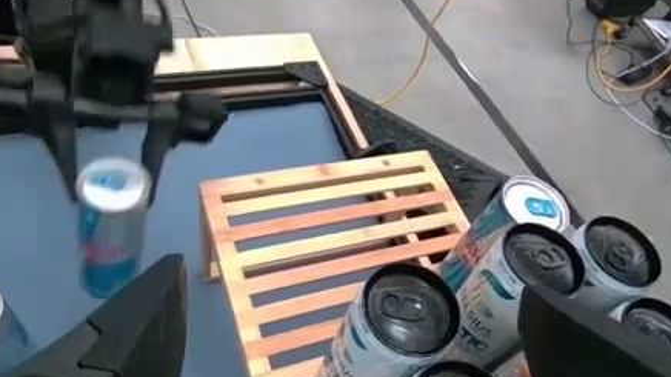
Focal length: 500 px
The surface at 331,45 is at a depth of 7.7 feet.
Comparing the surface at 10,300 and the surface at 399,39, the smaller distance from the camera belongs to the surface at 10,300.
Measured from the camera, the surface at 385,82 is 7.4 feet away.
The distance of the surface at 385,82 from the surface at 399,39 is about 1.2 feet.
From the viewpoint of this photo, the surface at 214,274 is 1.9 feet away.
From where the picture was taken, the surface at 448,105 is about 7.4 feet away.
